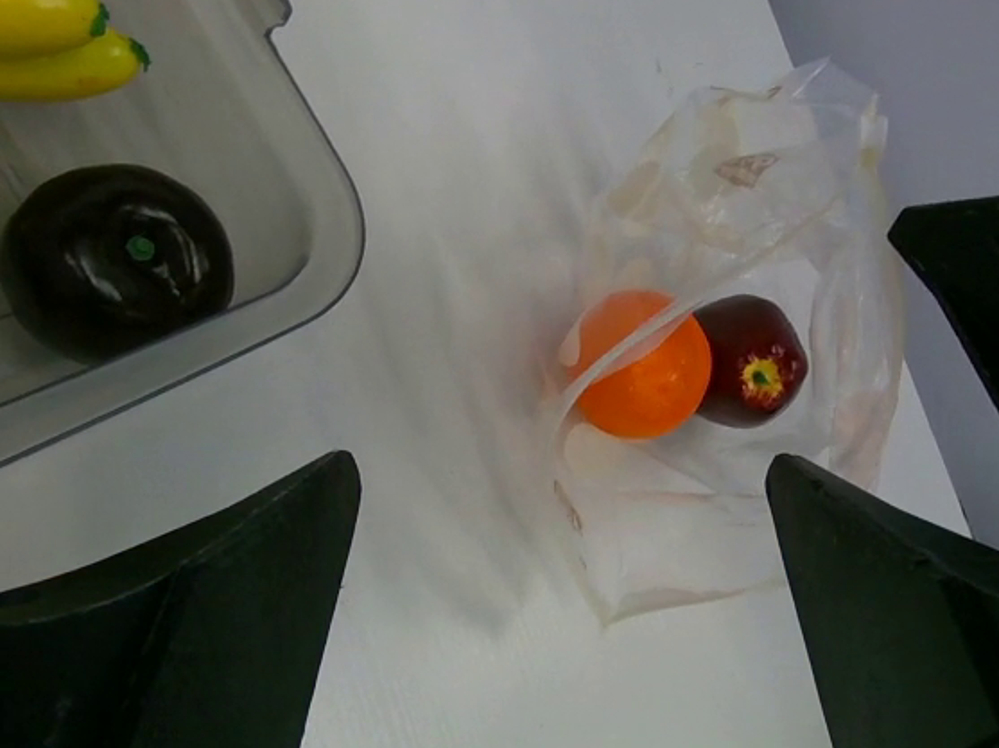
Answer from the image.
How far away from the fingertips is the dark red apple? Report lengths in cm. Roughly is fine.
24
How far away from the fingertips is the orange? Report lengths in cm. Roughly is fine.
18
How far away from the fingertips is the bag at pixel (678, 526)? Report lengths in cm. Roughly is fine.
28
